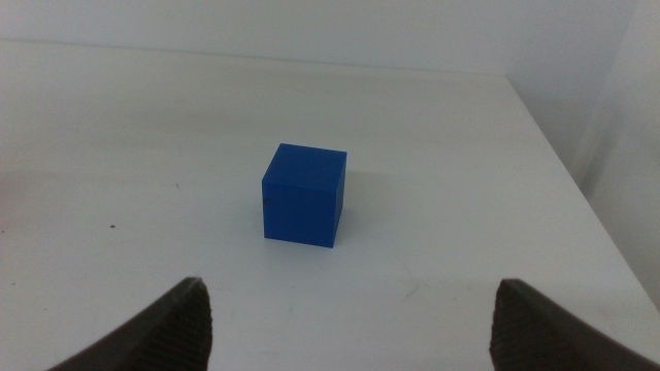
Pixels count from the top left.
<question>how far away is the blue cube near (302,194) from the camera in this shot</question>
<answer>approx. 0.300 meters</answer>
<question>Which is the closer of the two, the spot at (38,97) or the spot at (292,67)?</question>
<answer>the spot at (38,97)</answer>
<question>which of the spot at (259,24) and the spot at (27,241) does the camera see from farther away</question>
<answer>the spot at (259,24)</answer>
